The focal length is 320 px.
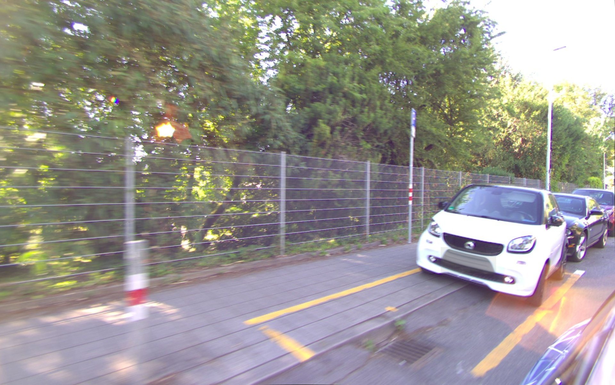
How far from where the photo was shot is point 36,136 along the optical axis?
396 centimetres

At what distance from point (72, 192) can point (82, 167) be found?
372 millimetres

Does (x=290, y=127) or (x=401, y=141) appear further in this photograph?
(x=401, y=141)

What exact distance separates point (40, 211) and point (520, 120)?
814 inches

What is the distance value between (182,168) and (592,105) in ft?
199

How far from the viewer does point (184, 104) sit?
16.9 ft

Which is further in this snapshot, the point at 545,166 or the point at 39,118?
the point at 545,166

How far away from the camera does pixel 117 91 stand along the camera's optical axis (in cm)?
417

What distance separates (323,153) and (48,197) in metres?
4.69

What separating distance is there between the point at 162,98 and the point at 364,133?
5.44m

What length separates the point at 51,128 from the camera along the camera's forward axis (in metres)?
3.88

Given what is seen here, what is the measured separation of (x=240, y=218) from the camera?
38.0 feet

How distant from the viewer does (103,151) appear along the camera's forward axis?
13.8 ft

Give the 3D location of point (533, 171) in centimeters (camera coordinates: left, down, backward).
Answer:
(-1299, -95, -1798)

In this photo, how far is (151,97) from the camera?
440cm

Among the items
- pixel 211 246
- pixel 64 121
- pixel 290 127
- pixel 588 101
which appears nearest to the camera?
pixel 64 121

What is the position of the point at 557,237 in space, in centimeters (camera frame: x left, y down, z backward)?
(-361, 67, -452)

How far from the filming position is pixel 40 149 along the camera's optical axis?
12.6 feet

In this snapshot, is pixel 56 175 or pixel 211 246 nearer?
pixel 56 175

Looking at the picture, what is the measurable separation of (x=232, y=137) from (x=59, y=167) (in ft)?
7.81

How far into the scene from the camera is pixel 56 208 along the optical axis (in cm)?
396

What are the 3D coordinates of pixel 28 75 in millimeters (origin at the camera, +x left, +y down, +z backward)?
(3102, -1232, -3594)

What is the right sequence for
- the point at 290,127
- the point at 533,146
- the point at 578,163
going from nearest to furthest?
the point at 290,127, the point at 533,146, the point at 578,163
